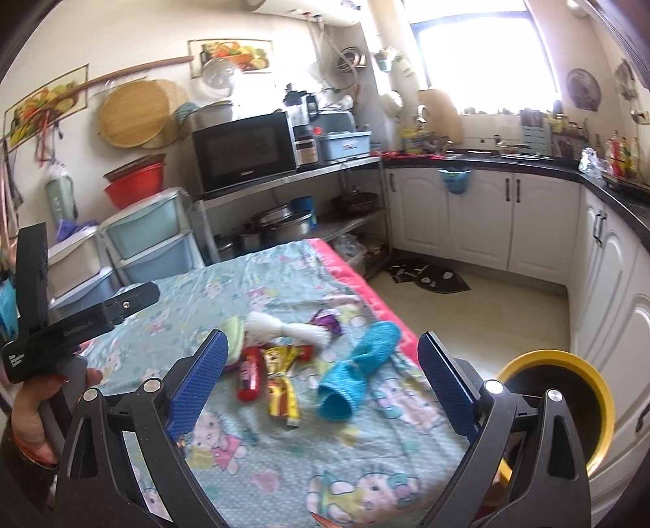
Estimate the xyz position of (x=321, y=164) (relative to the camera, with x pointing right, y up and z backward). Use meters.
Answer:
(-0.008, 0.520, -1.199)

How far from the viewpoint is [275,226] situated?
1.161m

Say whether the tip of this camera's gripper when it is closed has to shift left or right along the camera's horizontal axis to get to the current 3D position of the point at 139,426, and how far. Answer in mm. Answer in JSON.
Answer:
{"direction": "left", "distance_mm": 55}

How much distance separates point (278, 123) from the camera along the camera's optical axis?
2.809ft

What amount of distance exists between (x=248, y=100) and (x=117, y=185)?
91.5cm

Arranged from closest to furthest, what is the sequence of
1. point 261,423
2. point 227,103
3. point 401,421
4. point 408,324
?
1. point 401,421
2. point 261,423
3. point 227,103
4. point 408,324

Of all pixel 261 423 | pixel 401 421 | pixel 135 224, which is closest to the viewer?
pixel 401 421

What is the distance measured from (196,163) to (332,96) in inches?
50.69

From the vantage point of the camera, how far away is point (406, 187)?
1467 millimetres

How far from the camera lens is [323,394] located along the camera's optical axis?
0.269 meters

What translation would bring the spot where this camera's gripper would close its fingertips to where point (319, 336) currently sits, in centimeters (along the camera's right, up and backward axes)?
(-0.5, -6.8, -23.5)

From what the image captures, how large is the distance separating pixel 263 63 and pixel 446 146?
131.2cm

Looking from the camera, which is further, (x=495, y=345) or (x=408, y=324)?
(x=408, y=324)

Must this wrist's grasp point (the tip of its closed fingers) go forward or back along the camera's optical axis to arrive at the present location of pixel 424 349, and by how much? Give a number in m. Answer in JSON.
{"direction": "back", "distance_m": 0.026}

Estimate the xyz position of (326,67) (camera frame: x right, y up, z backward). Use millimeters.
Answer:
(25, 1499, -1435)

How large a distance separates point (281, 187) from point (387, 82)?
124.6 centimetres

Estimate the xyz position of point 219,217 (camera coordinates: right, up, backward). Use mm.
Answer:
(-560, 269, -1251)

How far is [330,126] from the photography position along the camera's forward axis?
150.1cm

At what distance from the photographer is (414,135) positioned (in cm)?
161.6

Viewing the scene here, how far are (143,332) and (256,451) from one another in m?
0.454

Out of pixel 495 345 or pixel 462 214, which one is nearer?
pixel 495 345

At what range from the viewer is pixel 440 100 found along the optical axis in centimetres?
141.2

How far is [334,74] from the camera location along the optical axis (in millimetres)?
1477

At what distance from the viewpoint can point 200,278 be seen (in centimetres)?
72.1

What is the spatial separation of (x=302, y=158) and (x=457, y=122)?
1.260 metres

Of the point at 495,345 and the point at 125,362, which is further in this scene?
the point at 495,345

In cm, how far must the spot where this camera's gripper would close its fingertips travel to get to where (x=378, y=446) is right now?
19.6
